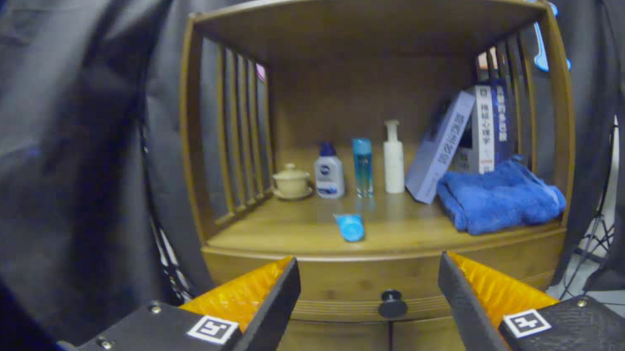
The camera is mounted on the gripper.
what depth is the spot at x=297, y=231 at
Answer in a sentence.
By my estimate, the spot at x=297, y=231 is 17.2 inches from the camera.
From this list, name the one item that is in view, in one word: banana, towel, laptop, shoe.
Towel
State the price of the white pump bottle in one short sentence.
I can't tell its price from the photo.
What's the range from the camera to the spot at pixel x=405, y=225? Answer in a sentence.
The camera sees the spot at pixel x=405, y=225 at a depth of 16.0 inches.
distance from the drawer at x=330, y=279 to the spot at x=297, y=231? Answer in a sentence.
The actual distance between the drawer at x=330, y=279 and the spot at x=297, y=231 is close to 4.6 inches.
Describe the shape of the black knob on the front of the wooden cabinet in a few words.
Small and round
